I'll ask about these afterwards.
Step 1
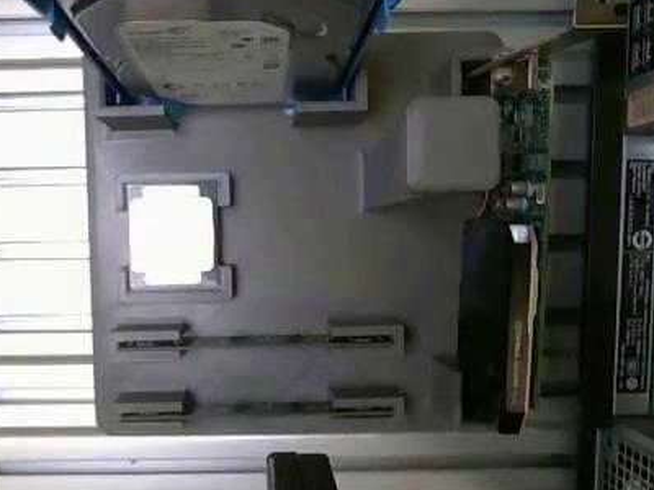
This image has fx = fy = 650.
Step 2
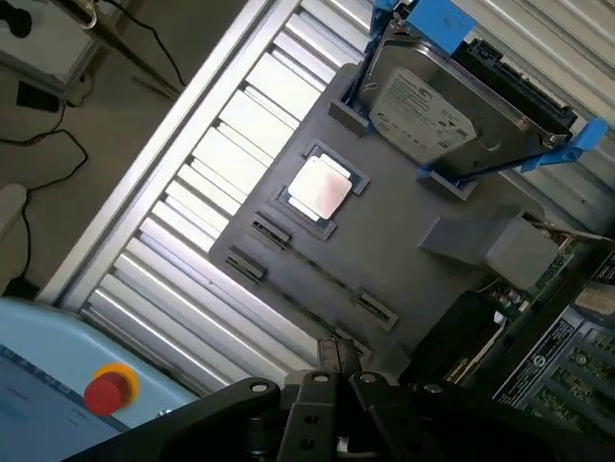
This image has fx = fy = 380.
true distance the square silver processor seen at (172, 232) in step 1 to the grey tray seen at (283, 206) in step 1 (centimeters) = 5.9
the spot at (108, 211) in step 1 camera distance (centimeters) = 32.6
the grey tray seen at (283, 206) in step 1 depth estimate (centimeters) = 33.5
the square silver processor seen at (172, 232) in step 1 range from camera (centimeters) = 31.7
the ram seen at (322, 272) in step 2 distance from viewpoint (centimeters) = 32.6
